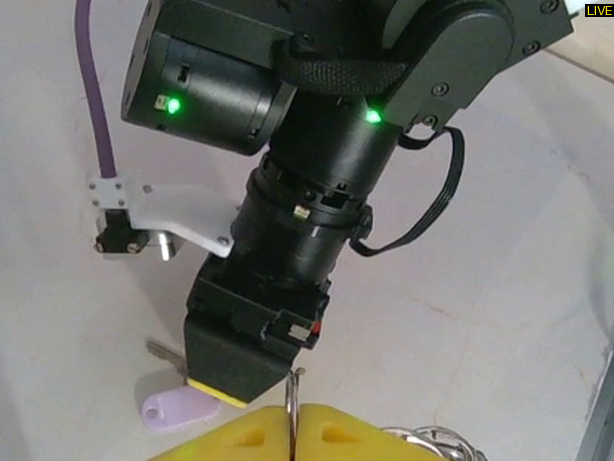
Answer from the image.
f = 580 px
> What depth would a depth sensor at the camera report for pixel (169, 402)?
approx. 34.5 centimeters
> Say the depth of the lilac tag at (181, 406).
approx. 34.5 centimeters
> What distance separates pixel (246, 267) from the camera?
approx. 28.1 centimeters
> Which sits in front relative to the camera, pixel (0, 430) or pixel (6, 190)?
pixel (0, 430)
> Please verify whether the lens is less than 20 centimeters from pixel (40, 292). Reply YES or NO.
NO
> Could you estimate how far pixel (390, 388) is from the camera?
approx. 38.2 centimeters
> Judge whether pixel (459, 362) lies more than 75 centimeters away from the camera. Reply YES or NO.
NO
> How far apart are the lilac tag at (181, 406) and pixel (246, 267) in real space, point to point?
approx. 11.7 centimeters
